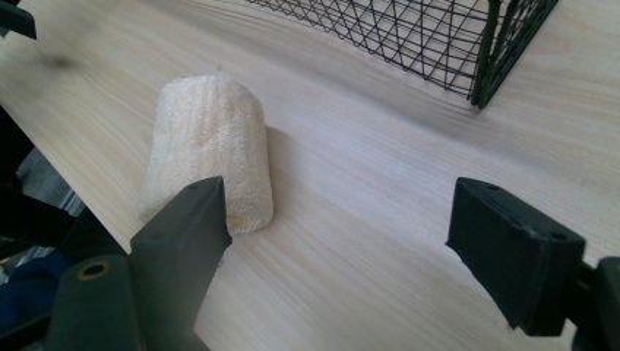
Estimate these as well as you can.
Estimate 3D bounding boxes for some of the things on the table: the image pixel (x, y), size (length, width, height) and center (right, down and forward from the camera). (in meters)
- white loofah sponge: [206, 126]; [0.078, 0.050, 0.065]; [-0.048, -0.009, 0.178] m

